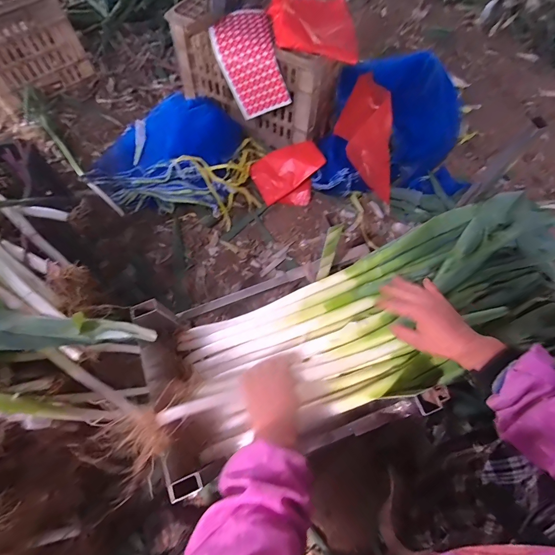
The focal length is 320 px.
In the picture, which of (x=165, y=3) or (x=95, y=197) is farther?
(x=165, y=3)

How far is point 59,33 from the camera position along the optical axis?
1060 millimetres

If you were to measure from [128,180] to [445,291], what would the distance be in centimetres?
93.3

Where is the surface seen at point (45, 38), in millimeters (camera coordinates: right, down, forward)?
(-748, -771, 1047)

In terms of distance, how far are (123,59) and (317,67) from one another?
876 millimetres

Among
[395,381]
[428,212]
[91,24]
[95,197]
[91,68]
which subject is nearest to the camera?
[395,381]

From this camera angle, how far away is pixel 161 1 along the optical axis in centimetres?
138.0

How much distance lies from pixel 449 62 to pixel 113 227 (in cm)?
157.7

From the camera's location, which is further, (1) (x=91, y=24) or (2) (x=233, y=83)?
(1) (x=91, y=24)

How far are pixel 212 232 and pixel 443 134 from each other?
0.830 metres

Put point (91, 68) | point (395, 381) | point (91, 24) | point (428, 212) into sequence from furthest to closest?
point (91, 24) → point (91, 68) → point (428, 212) → point (395, 381)

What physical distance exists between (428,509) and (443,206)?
731 millimetres

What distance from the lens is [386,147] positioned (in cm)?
93.7

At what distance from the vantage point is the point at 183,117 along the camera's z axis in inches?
39.89

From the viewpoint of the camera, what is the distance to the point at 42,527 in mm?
528

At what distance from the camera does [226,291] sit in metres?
0.897

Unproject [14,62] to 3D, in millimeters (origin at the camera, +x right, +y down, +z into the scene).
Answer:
(-834, -682, 1029)

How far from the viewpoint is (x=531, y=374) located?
1.172ft

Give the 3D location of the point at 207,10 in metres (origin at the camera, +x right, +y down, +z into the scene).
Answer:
(-0.198, -0.762, 0.922)

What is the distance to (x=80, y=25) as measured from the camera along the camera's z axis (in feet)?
4.391

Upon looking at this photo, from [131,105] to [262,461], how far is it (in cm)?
127.5

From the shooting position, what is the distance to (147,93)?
1.200 meters

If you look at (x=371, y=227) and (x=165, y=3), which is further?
(x=165, y=3)
